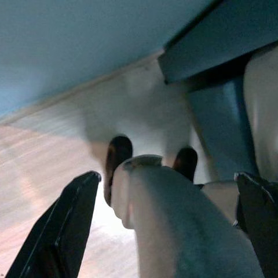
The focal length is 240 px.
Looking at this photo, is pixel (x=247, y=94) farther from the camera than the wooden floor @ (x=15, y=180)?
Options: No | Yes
No
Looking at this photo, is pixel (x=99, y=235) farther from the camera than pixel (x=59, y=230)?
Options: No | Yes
Yes
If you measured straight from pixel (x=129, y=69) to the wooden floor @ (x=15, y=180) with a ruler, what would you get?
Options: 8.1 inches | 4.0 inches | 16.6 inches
16.6 inches
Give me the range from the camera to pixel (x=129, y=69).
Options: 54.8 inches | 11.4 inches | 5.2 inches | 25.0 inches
25.0 inches
